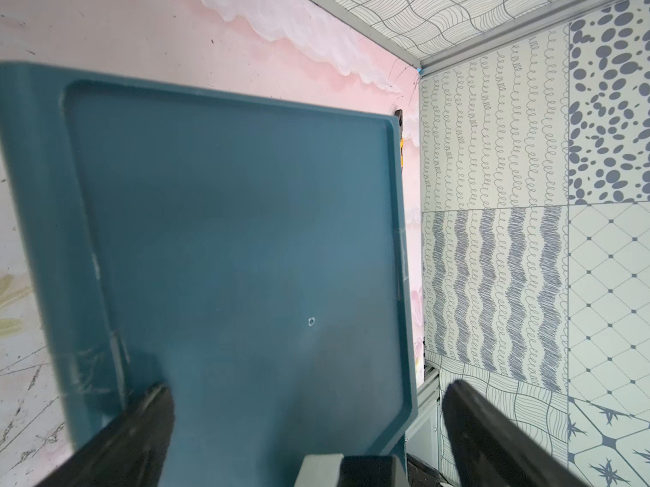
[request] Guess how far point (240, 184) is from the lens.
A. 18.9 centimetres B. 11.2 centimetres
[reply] B
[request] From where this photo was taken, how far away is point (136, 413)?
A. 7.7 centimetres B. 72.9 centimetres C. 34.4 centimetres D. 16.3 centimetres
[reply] A
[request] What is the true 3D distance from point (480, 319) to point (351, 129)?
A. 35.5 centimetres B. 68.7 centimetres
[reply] B
